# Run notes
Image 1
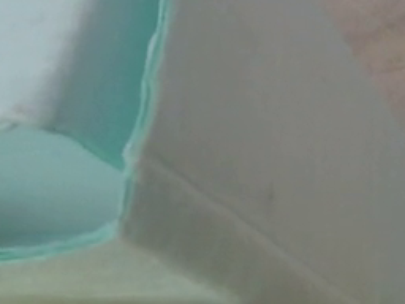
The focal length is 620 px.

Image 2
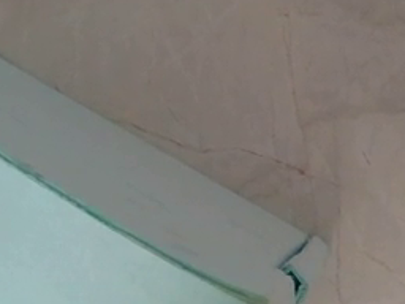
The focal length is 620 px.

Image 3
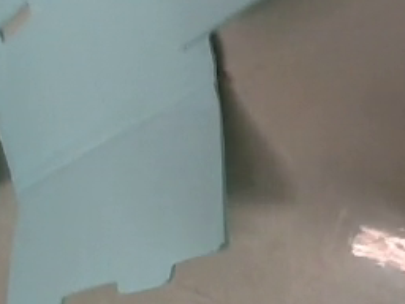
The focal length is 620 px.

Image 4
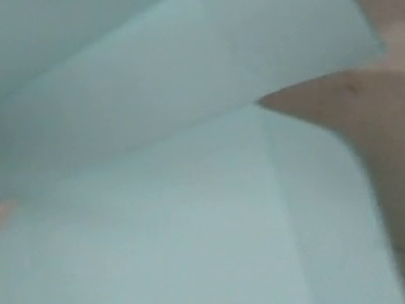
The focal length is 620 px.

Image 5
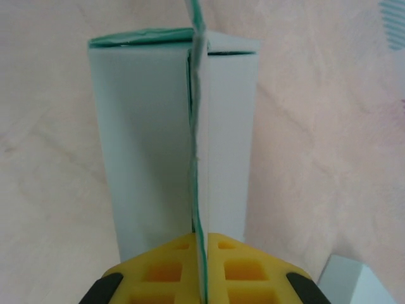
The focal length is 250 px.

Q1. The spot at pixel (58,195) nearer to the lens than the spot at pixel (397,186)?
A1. yes

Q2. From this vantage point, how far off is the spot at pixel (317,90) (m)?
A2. 0.318 m

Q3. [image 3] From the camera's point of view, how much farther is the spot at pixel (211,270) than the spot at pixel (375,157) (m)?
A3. 0.036 m

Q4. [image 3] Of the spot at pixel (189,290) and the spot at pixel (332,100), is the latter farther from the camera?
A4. no

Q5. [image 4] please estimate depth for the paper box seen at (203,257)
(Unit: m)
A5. 0.222 m

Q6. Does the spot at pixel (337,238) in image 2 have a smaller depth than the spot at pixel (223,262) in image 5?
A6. no

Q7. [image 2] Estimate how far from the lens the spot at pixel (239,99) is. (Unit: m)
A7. 0.230 m

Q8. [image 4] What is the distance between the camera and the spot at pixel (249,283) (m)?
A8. 0.210 m

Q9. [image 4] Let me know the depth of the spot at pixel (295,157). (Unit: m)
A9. 0.195 m

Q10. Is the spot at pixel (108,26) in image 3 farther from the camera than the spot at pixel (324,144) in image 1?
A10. yes

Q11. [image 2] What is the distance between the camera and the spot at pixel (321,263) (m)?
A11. 0.216 m

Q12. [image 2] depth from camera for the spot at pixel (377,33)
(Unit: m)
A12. 0.219 m

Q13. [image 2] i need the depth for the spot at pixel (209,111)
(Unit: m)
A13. 0.232 m

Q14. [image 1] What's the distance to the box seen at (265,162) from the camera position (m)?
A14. 0.068 m

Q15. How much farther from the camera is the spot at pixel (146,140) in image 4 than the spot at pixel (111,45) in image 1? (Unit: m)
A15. 0.171 m

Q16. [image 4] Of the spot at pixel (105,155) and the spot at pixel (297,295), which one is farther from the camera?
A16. the spot at pixel (105,155)

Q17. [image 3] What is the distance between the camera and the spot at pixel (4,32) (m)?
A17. 0.200 m

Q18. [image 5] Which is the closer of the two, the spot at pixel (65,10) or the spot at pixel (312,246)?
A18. the spot at pixel (65,10)

